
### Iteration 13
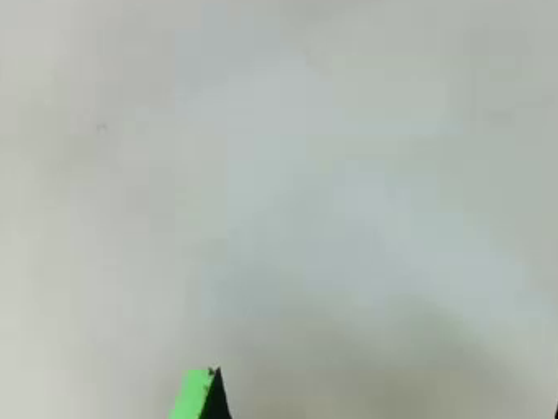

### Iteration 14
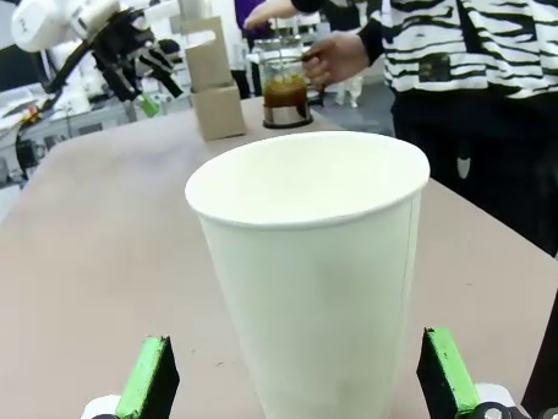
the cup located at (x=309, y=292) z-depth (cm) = 13.7
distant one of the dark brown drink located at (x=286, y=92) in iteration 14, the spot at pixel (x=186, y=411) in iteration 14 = dark brown drink located at (x=286, y=92) in iteration 14

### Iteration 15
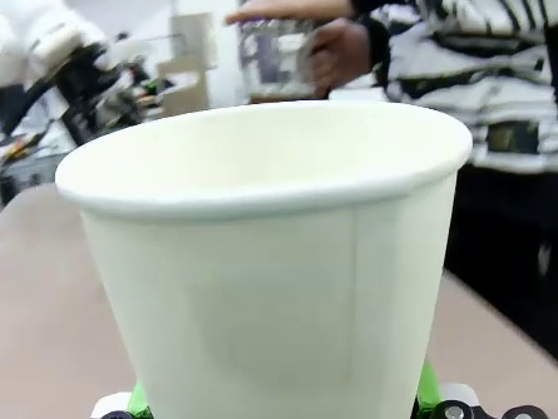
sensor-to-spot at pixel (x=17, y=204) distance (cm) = 82.6
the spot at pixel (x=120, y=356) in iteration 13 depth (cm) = 24.4
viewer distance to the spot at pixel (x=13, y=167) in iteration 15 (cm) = 202.5

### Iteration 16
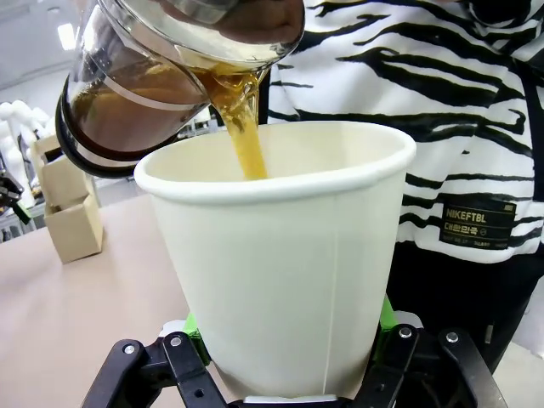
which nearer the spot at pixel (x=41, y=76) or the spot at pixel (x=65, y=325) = spot at pixel (x=65, y=325)
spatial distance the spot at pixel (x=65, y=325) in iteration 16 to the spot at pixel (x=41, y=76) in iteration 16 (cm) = 658.3
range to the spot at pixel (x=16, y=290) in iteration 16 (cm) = 38.1
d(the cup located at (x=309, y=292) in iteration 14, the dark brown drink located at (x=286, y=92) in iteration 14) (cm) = 74.9
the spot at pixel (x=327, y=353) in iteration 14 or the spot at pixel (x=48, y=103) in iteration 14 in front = spot at pixel (x=327, y=353) in iteration 14
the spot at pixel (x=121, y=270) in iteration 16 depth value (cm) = 41.7
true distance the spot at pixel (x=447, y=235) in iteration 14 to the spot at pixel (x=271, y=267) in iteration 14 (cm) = 32.5
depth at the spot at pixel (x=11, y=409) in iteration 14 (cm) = 26.5
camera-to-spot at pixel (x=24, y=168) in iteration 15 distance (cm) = 205.6
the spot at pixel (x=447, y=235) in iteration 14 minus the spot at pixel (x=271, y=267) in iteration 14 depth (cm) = 27.9
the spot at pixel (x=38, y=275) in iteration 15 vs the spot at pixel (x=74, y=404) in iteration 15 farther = spot at pixel (x=38, y=275) in iteration 15
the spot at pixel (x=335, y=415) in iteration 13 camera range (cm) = 23.9
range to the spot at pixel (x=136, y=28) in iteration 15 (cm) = 594.5
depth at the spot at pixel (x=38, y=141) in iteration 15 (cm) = 239.4
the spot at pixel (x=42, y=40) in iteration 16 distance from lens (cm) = 288.4
